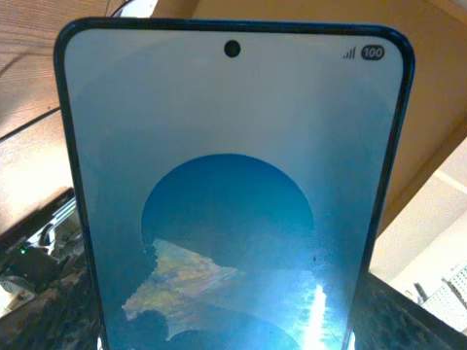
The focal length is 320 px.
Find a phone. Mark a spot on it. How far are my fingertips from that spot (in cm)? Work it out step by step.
Where the fingertips would meet: pixel (227, 287), depth ≈ 9.5 cm
Phone: pixel (233, 117), depth ≈ 7.1 cm
Ahead = object depth - fingertip depth = 7.1 - 9.5 = -2.4 cm
Right of the fingertips ≈ 0.2 cm
Down from the fingertips ≈ -4.7 cm
Total distance = sqrt(ahead^2 + right^2 + down^2) = sqrt((-2.4)^2 + 0.2^2 + (-4.7)^2) = 5.3 cm
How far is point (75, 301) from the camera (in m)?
0.078
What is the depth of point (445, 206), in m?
2.582
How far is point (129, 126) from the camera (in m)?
0.072
